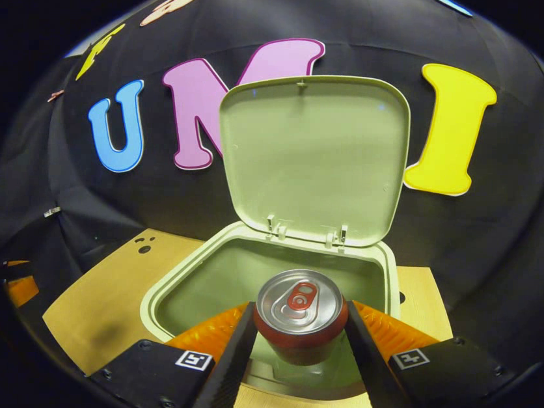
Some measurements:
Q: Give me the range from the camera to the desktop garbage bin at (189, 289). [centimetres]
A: 19.4
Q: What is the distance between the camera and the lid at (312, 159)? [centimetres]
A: 20.1
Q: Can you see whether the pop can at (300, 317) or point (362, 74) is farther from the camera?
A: point (362, 74)
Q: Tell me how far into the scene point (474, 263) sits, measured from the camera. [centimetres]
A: 37.1
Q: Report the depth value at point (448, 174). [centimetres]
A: 29.6
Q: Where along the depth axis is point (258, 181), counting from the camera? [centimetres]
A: 23.9
